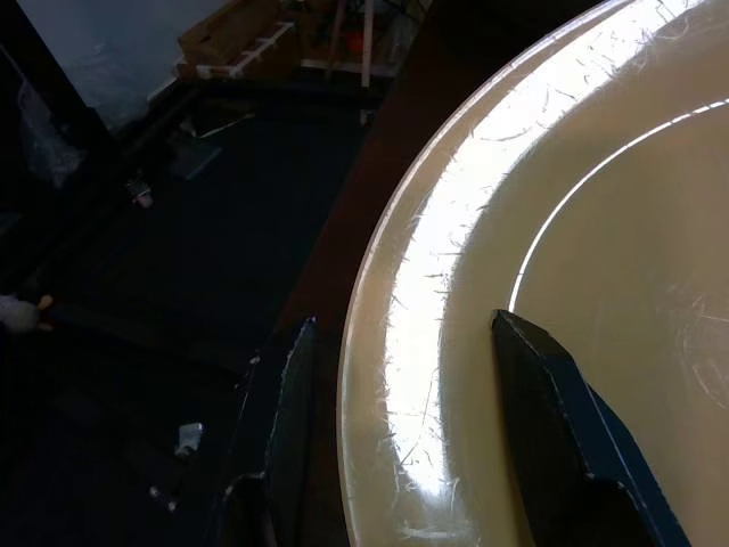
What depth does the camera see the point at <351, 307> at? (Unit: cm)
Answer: Roughly 10.1 cm.
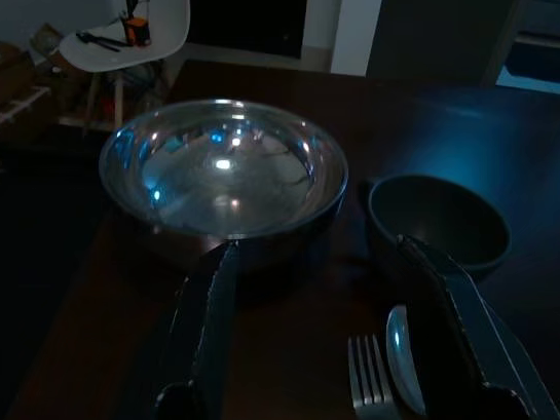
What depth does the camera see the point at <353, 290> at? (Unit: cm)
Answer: Roughly 30.8 cm.
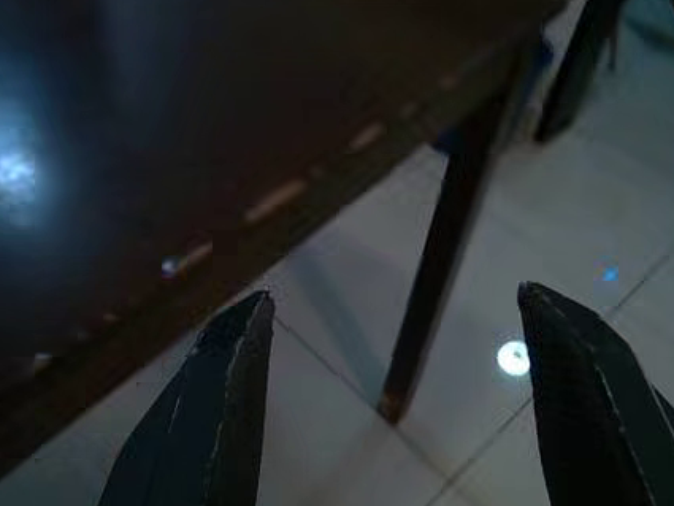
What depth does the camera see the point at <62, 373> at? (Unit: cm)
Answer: Roughly 24.4 cm.
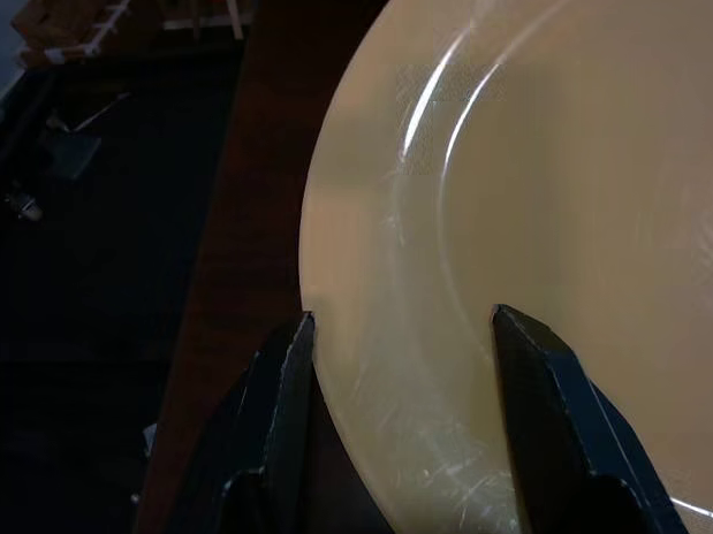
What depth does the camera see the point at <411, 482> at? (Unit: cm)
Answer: Roughly 9.2 cm.
